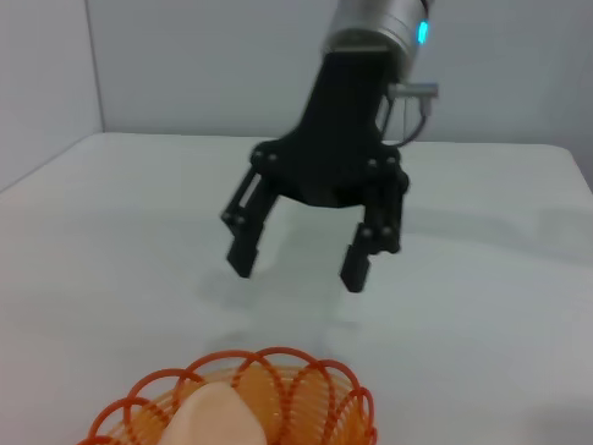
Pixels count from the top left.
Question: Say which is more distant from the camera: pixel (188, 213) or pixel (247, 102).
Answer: pixel (247, 102)

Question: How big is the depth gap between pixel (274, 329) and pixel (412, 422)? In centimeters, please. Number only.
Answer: 9.0

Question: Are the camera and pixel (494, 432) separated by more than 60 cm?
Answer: no

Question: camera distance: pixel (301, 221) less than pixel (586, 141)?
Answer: yes

